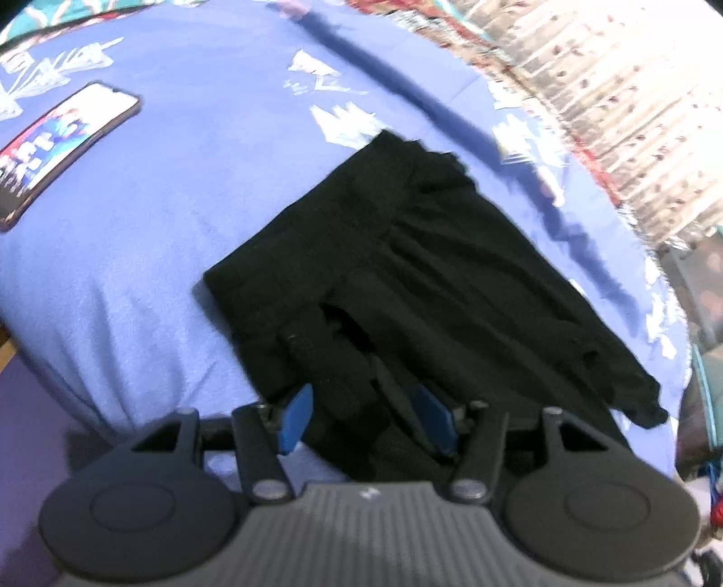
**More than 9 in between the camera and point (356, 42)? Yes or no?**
yes

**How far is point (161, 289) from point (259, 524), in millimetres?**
Just about 153 mm.

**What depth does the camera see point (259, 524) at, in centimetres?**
Depth: 4.8 cm.

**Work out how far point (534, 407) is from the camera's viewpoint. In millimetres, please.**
Roughly 265 mm.

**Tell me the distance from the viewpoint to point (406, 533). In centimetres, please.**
Point (406, 533) sits about 4.8 cm away.

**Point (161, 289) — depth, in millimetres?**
Looks like 158 mm.

